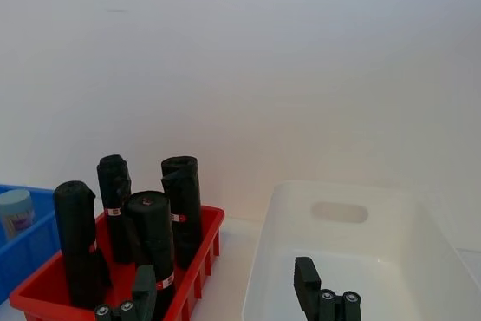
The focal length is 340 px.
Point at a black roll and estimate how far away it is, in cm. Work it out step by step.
Position in the image: (88, 279)
Edges: (61, 248), (96, 242)
Size in the image = √((96 − 61)² + (248 − 242)²) = 36 px
Physical size ≈ 3.8 cm
Depth = focal length × physical size / size in the image = 340 × 3.8 / 36 = 35.9 cm
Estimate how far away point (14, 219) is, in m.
0.517
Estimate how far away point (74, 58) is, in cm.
59.4
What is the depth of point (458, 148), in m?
0.480
